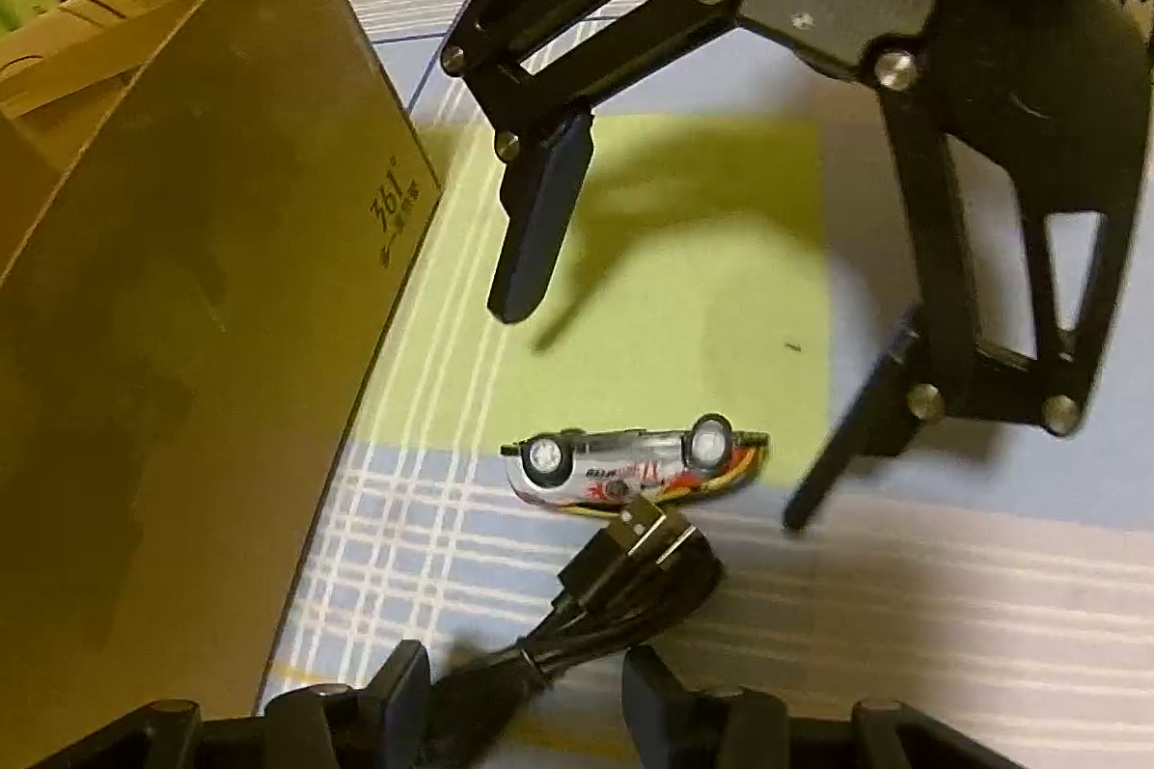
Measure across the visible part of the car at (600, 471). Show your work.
Real size ≈ 6.9 cm
Endpoints: (507, 482), (768, 452)
Apparent size = √((768 - 507)² + (482 - 452)²) = 263 px
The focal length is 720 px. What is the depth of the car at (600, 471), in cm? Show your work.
Distance = focal length × real size / apparent size = 720 × 6.9 / 263 = 18.9 cm
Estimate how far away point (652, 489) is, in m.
0.173
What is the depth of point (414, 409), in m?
0.226
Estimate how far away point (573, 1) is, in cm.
13.3
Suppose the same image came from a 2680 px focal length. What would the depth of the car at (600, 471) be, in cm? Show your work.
Distance = focal length × real size / apparent size = 2680 × 6.9 / 263 = 70.3 cm
